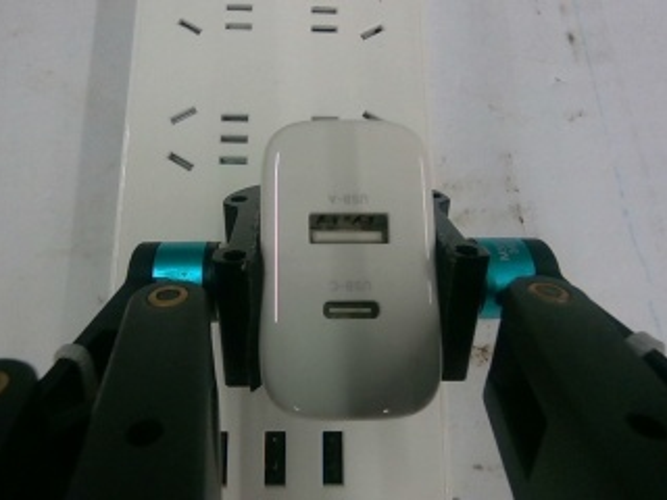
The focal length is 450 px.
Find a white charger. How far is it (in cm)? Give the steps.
Position in the image: (349, 317)
Edge pixels: (350, 121), (350, 417)
Apparent span = 417 - 121 = 296 px
Actual span ≈ 6.0 cm
Depth = focal length * actual span / apparent span = 450 * 6.0 / 296 = 9.1 cm
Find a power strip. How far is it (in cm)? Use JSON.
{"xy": [249, 67], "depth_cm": 13.0}
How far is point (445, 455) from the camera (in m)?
0.11
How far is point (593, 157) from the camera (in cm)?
16.1
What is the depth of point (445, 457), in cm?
10.9
